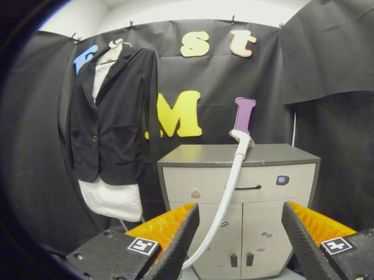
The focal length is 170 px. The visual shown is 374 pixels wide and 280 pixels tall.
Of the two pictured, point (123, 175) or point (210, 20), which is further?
point (210, 20)

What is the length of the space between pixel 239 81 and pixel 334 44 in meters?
0.633

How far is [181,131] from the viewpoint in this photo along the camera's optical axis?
101.6 centimetres

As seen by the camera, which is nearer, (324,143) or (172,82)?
(324,143)

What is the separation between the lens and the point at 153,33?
985mm

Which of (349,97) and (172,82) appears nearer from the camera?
(349,97)

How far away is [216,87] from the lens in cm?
95.8

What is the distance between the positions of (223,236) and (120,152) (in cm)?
49.5

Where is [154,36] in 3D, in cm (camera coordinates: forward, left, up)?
(98.5, 33.6, 86.3)

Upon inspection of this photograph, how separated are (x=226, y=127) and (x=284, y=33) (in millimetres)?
849

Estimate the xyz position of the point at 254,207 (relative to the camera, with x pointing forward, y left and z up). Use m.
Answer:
(0.444, -0.195, -0.245)

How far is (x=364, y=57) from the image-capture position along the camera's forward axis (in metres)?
0.227

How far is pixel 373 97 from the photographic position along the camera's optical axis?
25.8 cm

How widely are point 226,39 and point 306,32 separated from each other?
1.784ft

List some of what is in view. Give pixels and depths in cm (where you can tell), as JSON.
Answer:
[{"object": "black blazer", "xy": [113, 118], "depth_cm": 57.6}, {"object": "garment steamer", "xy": [243, 118], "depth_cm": 96.6}, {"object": "white shirt", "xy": [113, 199], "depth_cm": 57.9}, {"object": "hanger", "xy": [114, 49]}, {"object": "grey cabinet", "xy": [238, 209], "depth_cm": 45.7}]

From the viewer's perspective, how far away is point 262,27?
2.694 feet

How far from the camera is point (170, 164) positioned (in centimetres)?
48.2

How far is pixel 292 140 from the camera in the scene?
860 mm
